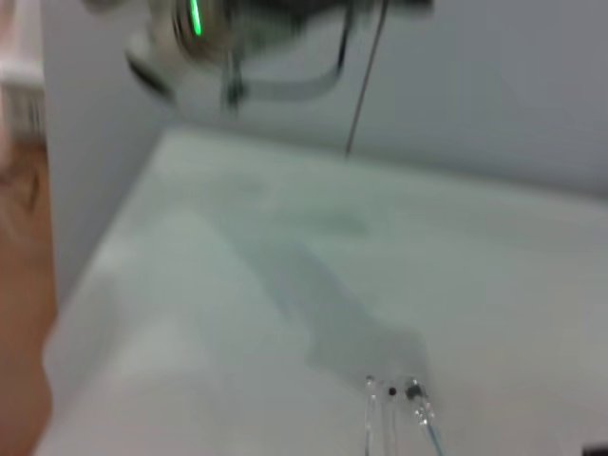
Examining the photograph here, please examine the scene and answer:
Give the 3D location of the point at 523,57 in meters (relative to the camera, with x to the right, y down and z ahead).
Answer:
(0.259, -0.209, 0.704)

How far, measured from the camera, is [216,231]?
1.792 ft

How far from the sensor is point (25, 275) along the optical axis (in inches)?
51.30

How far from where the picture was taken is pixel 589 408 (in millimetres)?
463

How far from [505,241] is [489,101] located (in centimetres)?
20.5

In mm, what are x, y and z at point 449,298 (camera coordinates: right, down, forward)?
(128, 64, 530)

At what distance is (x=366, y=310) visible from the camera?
0.50 m

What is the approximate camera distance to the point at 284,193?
62.4cm

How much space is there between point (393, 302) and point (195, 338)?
6.97 inches

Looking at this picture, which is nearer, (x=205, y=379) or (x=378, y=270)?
(x=205, y=379)

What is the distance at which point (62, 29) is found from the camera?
2.188 ft

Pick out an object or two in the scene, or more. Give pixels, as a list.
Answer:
- green light (197,17)

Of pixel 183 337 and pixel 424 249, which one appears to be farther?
pixel 424 249

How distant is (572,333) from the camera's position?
0.53 meters

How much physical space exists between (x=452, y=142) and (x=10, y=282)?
1008 mm

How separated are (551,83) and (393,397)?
0.48 meters

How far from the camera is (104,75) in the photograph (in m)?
0.70

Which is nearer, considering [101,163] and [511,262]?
[511,262]
